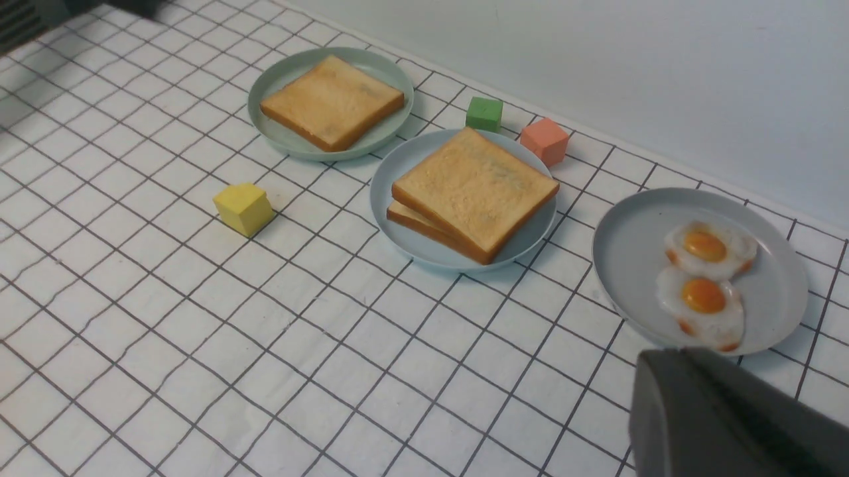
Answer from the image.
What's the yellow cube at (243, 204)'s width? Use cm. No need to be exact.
about 5 cm

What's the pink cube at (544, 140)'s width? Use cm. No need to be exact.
about 5 cm

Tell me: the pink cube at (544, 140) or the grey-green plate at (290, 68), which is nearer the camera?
the pink cube

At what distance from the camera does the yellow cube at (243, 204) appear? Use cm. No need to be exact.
about 57 cm

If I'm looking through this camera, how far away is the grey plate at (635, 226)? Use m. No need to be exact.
about 0.60 m

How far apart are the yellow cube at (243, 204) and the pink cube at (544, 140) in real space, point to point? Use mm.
about 311 mm

